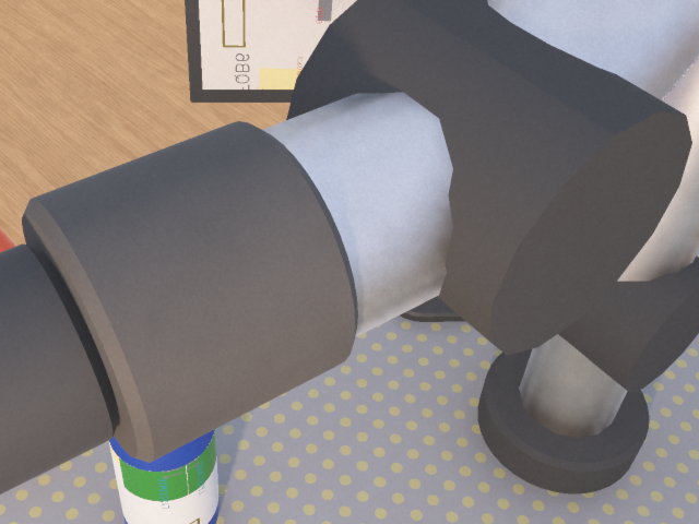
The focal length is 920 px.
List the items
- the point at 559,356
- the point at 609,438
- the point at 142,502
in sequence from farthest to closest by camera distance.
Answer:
1. the point at 609,438
2. the point at 559,356
3. the point at 142,502

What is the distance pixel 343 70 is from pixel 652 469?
0.460 m

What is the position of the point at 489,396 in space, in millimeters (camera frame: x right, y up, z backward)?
(95, -91, -622)

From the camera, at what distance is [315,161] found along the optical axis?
237 mm

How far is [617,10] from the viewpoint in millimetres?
269

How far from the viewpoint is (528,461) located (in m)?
0.598

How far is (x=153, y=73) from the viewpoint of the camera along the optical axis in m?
2.354

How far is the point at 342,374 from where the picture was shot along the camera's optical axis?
667 millimetres

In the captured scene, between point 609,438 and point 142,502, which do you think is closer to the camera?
point 142,502

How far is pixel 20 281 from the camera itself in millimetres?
211

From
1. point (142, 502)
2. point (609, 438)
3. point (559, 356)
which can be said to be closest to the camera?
point (142, 502)

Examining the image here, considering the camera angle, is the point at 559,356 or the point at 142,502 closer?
the point at 142,502

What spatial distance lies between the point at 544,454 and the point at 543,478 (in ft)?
0.068

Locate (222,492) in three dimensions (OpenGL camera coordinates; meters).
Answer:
(-0.083, -0.150, -0.592)

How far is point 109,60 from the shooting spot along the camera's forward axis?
2.381 metres

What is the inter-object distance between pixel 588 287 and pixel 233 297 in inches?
4.95

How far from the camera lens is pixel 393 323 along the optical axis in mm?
706

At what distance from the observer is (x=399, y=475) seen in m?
0.612

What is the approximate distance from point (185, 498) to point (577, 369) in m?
0.244

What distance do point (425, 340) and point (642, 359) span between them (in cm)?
21.6

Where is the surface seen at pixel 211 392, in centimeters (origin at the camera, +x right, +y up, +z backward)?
(-3.3, -3.1, -21.9)

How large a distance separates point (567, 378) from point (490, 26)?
0.344 meters
